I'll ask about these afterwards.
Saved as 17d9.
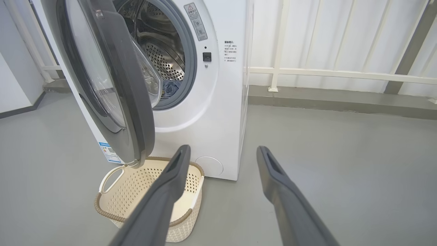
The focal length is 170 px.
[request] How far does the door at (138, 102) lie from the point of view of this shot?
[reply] Roughly 223 mm
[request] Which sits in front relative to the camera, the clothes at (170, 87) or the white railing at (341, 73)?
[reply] The clothes
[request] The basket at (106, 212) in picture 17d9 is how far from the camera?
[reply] Roughly 422 mm
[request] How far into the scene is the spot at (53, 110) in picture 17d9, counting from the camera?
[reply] Roughly 1261 mm
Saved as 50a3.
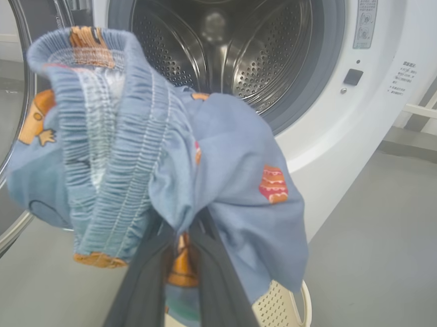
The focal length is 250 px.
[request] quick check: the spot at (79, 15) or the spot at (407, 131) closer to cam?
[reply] The spot at (79, 15)
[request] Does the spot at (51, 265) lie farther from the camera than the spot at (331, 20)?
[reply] Yes
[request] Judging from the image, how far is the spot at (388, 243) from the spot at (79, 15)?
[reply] Roughly 899 mm
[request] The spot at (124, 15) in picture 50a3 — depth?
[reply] Roughly 297 mm
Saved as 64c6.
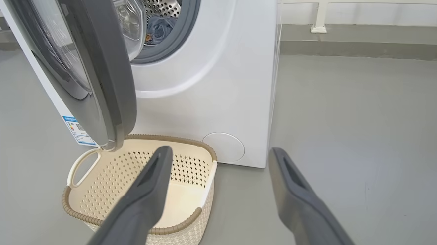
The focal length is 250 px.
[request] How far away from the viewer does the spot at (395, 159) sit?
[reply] Roughly 585 mm
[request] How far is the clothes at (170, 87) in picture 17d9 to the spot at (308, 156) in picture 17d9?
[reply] Roughly 629 mm
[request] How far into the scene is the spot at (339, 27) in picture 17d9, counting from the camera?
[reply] Roughly 935 mm
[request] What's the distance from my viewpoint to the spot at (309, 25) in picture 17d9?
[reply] Roughly 957 mm
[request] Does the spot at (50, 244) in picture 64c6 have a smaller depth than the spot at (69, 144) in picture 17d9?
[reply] Yes
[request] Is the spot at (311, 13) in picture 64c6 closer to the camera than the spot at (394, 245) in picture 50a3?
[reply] No
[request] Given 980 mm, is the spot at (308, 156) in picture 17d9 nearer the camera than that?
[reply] Yes
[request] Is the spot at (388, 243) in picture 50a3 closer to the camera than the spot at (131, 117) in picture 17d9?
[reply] No
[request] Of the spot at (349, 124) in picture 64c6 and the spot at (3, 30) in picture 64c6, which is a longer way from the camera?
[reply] The spot at (3, 30) in picture 64c6
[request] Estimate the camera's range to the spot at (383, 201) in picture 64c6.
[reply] Roughly 506 mm
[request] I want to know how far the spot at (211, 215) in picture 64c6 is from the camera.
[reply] Roughly 515 mm
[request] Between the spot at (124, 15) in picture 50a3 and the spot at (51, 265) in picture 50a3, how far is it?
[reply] Roughly 493 mm
